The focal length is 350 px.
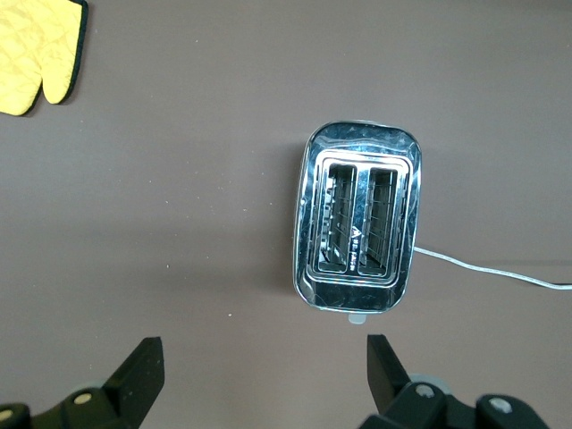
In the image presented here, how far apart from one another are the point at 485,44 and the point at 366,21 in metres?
0.21

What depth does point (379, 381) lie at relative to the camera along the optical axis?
0.13 m

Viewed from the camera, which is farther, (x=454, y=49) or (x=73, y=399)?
(x=454, y=49)

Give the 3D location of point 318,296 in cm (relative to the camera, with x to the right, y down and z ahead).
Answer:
(3.9, 10.4, 45.0)

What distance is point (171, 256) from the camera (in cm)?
62.4

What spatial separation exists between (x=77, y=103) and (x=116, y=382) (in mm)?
635

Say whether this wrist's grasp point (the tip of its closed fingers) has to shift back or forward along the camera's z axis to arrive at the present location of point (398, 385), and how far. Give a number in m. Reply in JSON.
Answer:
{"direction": "back", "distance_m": 0.050}

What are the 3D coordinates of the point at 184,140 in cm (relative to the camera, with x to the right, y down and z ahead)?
(-18.3, -13.3, 60.9)

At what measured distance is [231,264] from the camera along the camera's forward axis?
0.62 meters

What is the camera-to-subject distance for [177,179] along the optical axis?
61.4 cm

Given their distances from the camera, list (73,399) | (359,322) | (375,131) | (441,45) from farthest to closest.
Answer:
(441,45), (359,322), (375,131), (73,399)

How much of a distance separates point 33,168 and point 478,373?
895 millimetres

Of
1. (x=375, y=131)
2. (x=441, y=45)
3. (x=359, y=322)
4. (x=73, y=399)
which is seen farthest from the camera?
(x=441, y=45)

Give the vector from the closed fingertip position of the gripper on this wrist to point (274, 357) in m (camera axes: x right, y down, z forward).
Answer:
(-0.014, 0.203, 0.474)

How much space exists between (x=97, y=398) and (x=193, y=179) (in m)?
0.54

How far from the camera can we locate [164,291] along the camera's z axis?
24.76 inches

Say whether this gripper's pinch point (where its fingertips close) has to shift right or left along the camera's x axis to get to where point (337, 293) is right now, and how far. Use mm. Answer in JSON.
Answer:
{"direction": "right", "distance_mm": 74}

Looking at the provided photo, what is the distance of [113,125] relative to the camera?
1.992 feet

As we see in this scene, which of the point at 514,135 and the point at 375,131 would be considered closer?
the point at 375,131

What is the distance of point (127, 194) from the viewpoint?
616 mm

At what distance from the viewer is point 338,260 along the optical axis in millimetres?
494

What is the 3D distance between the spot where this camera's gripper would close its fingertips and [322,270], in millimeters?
291

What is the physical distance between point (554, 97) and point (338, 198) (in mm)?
439

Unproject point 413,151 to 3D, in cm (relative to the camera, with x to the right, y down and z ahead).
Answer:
(15.7, -8.1, 43.2)

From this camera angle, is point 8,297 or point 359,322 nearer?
point 359,322

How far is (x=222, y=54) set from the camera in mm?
598

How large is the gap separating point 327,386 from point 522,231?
455 mm
